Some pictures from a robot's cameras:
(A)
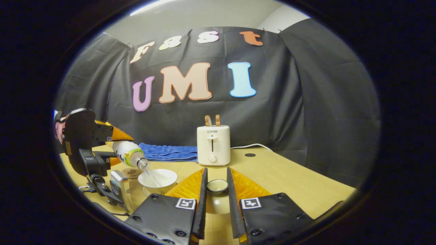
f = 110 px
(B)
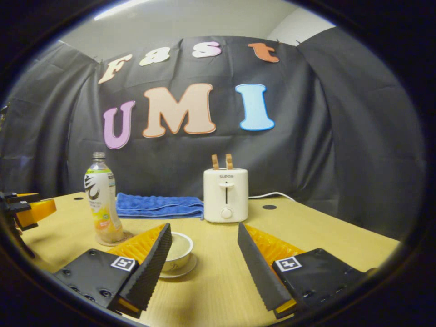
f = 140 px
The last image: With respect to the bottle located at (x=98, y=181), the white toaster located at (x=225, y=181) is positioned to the right in the frame.
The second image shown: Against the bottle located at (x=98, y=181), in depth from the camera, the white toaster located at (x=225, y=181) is farther.
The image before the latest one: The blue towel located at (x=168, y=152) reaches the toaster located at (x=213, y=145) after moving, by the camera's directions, 243 millimeters right, 72 millimeters up and 97 millimeters back.
